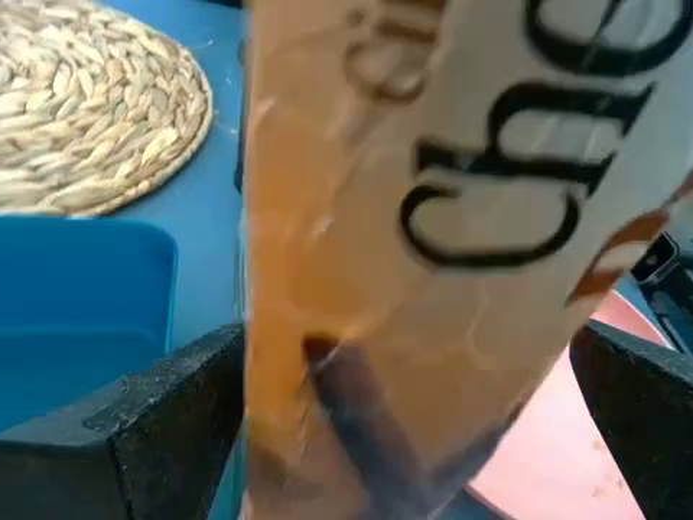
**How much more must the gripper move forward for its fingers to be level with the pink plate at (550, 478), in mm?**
approx. 91 millimeters

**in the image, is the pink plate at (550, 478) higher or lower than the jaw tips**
lower

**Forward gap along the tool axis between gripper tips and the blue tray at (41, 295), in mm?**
approx. 90 millimeters

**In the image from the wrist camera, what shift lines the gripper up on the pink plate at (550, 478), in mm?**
right: 81 millimeters; down: 130 millimeters

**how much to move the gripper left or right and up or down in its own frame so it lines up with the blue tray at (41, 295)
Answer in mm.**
left: 157 millimeters; down: 27 millimeters

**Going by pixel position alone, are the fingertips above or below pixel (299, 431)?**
above

